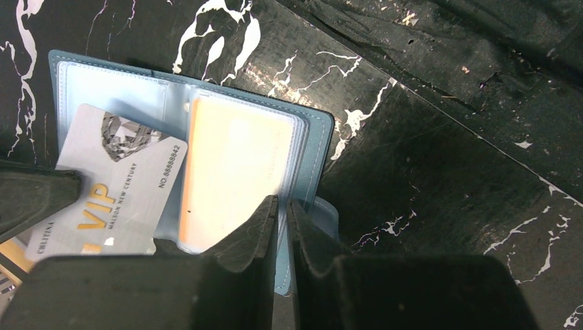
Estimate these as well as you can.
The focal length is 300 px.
Please verify whether the lens is less than 28 centimetres from the surface at (385, 237). Return a boolean.
True
In this picture, how far from the camera is the surface at (179, 14)? (in cm) Round it.
Approximately 15 centimetres.
Please tell me the depth of the surface at (317, 149) as seen from the camera. (in cm) Round it.
Roughly 14 centimetres from the viewpoint.
Checking: how far is the surface at (317, 149) from the surface at (74, 245)? (in cm) Round it.
Close to 13 centimetres.
Please report the distance between the lens and the surface at (74, 245). (in cm) Round it.
It's about 15 centimetres away.
I want to know how far the surface at (143, 233) is from the camera. (in cm) Round it.
The camera is 16 centimetres from the surface at (143, 233).
